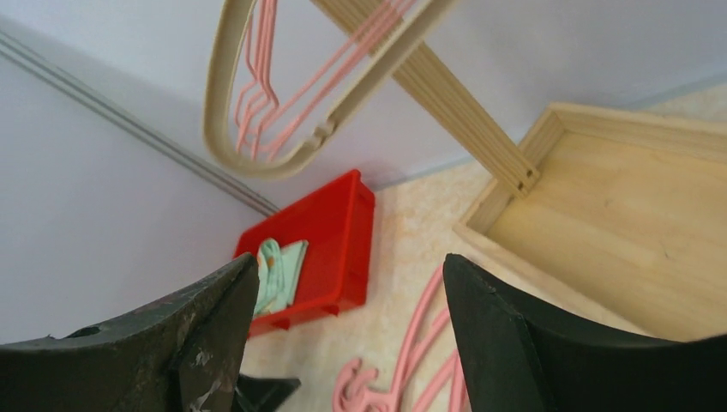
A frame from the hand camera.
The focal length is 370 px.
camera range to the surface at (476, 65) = 548 millimetres
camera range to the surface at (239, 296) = 122 millimetres
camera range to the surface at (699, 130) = 380 millimetres
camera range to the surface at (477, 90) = 583 millimetres
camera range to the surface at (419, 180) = 733 millimetres
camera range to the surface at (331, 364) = 635 millimetres
